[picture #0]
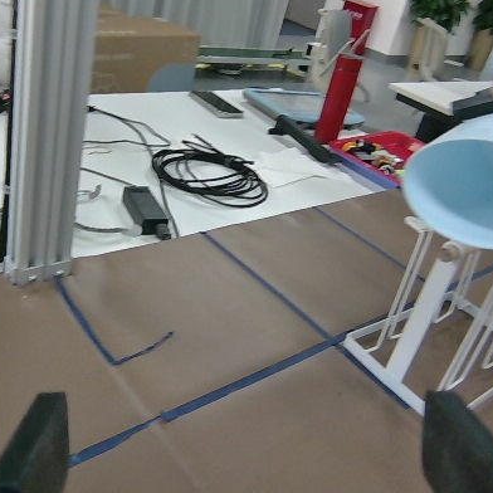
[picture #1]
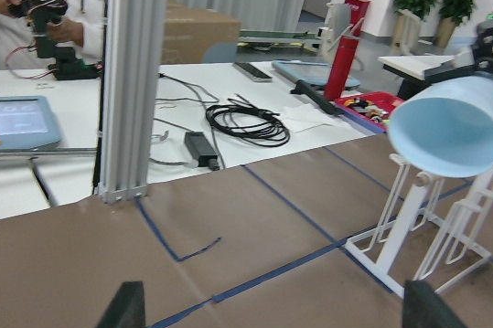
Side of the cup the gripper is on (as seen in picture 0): left
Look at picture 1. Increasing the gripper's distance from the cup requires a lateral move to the left.
